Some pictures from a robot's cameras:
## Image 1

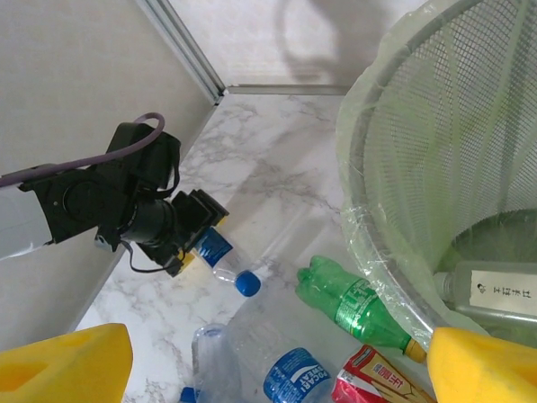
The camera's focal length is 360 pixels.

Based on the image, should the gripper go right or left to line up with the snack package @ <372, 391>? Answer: Right.
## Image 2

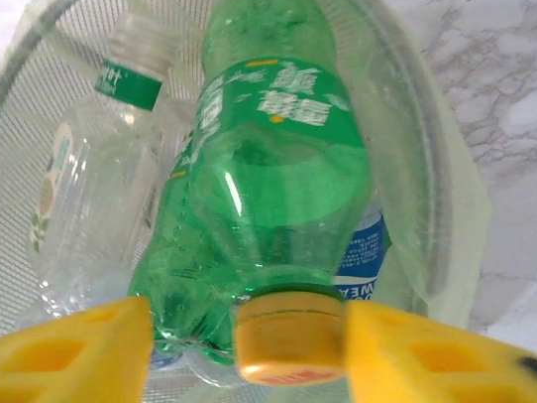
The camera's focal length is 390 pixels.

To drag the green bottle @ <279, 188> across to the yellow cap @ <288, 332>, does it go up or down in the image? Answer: Down.
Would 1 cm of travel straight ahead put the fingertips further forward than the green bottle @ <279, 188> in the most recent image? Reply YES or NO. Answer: NO.
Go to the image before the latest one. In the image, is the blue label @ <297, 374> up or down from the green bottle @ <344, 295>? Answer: Down.
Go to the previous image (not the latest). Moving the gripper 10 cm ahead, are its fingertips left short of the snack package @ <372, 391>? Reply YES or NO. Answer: YES.
